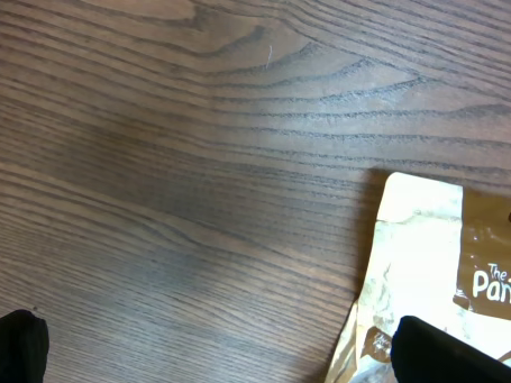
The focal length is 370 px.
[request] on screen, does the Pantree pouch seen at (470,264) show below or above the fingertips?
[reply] above
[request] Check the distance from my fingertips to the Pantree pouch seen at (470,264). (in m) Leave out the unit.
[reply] 0.166
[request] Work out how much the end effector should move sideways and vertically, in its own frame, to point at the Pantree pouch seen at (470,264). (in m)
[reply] right: 0.135 / down: 0.041
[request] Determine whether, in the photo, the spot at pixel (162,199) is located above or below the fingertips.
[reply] above
